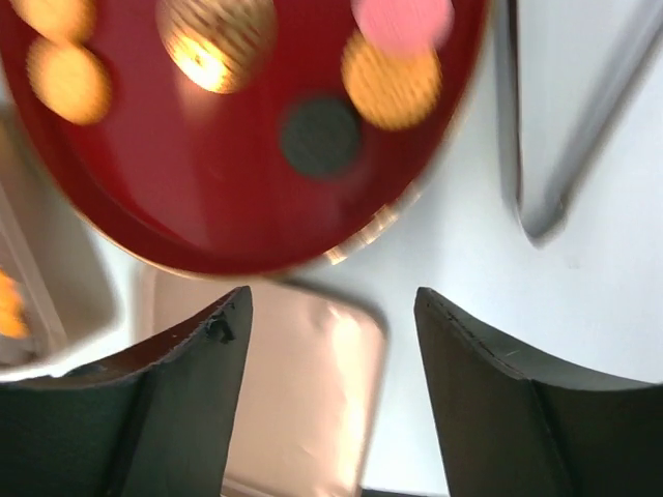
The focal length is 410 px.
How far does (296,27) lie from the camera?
223 millimetres

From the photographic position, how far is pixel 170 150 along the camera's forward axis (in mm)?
264

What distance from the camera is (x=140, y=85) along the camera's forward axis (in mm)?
259

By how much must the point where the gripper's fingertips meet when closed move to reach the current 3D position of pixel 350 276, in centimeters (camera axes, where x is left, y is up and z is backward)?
(-1.0, 0.1, -10.5)

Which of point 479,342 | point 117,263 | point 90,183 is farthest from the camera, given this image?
point 117,263

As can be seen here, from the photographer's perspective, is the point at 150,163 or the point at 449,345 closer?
the point at 449,345

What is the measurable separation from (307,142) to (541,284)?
0.152 metres

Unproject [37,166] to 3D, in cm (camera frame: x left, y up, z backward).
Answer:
(20.6, 5.9, -27.7)

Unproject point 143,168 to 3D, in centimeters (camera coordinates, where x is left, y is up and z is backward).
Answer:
(13.1, 5.6, -27.3)

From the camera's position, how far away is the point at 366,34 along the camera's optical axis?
19.8cm

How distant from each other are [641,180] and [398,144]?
122 millimetres

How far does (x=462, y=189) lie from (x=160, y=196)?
0.645 feet

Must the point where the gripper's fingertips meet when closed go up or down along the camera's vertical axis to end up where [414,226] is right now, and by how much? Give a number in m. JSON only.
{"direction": "up", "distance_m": 0.031}

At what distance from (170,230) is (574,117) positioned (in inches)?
9.89

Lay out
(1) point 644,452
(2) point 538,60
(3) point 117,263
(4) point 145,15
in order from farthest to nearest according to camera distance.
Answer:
(3) point 117,263
(4) point 145,15
(2) point 538,60
(1) point 644,452

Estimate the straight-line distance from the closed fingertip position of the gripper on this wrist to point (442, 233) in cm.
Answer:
10.7

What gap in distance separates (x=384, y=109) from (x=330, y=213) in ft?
0.219

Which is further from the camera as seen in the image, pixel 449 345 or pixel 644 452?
pixel 449 345

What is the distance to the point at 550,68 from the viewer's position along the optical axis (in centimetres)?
19.8

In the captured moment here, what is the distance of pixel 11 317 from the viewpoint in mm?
309

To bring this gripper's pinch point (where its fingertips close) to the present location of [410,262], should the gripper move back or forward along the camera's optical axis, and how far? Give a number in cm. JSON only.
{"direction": "forward", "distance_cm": 9.2}

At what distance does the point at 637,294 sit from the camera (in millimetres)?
211

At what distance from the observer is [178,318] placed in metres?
0.301

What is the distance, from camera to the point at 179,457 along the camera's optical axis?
0.085 m

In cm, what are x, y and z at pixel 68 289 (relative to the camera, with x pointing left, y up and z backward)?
(18.5, -2.6, -27.7)

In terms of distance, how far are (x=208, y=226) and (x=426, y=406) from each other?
18.5 cm

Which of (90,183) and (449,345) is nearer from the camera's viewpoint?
(449,345)
